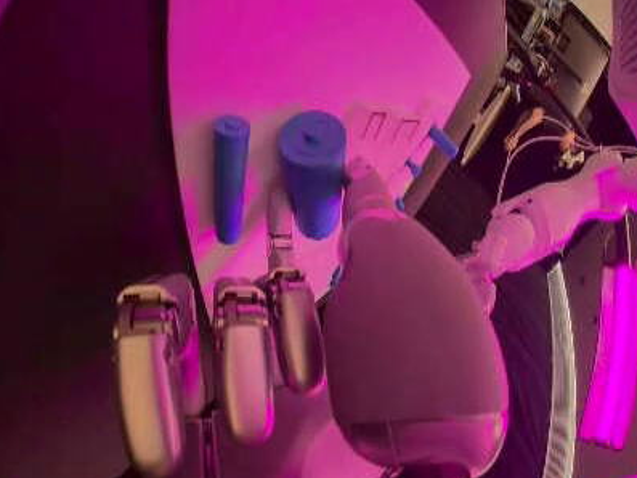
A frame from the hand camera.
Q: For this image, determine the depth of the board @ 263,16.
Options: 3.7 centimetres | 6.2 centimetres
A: 6.2 centimetres
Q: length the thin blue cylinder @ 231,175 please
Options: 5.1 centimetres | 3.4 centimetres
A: 5.1 centimetres
